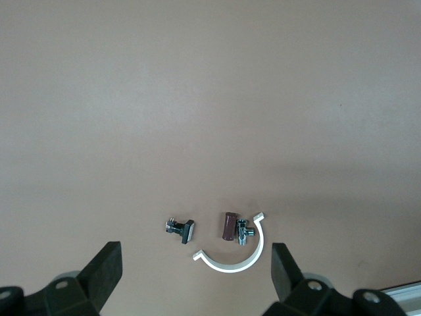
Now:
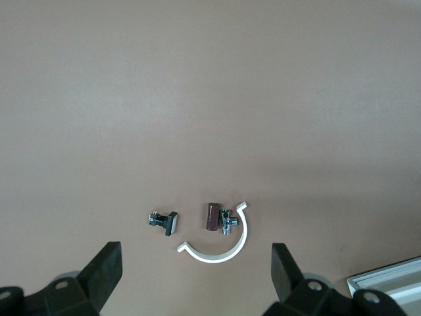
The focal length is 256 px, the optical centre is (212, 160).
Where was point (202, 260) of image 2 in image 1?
[217, 269]
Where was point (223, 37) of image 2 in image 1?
[246, 47]
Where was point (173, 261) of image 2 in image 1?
[188, 269]
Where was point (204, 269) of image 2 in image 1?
[220, 278]
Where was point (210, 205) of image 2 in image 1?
[227, 214]
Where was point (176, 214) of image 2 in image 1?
[193, 222]
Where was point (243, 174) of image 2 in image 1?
[262, 184]
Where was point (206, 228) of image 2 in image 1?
[223, 237]
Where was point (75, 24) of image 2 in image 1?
[100, 32]
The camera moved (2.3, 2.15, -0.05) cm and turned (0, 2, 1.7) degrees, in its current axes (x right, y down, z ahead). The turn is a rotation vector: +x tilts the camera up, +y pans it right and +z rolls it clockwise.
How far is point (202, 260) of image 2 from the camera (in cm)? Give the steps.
In image 1: (217, 269)
Lens distortion: small
Corrected for the turn = (217, 269) rotated by (0, -2, -1.7) degrees = (211, 269)
Shift in x = 211 - 202 = 9 px, too small to triangulate
Depth by eye ≈ 61.3 cm
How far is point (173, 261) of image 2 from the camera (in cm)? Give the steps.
In image 1: (188, 269)
Lens distortion: small
Corrected for the turn = (188, 269) rotated by (0, -2, -1.7) degrees = (182, 270)
Shift in x = 182 - 173 = 9 px, too small to triangulate
Depth by eye ≈ 63.5 cm
